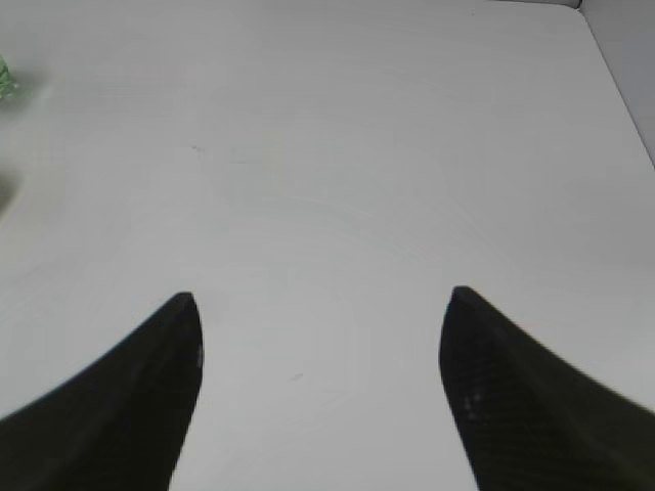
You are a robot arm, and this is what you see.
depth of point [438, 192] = 422 mm.
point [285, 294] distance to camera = 360 mm.
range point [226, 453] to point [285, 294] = 110 mm.
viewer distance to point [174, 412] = 99 mm.
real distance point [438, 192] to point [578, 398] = 354 mm.
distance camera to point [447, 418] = 311 mm.
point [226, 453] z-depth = 296 mm.
